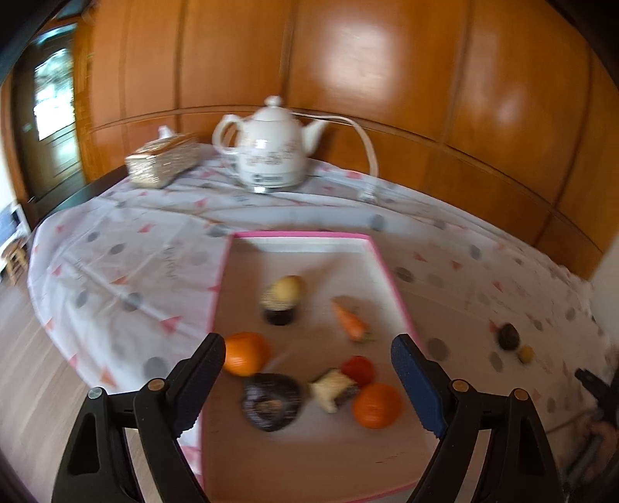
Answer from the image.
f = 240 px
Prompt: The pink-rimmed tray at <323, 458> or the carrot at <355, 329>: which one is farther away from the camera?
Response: carrot

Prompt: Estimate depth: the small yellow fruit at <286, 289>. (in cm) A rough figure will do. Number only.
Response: 21

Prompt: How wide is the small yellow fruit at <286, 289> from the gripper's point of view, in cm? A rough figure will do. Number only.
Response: 3

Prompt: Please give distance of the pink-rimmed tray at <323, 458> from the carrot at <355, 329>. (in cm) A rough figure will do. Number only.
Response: 12

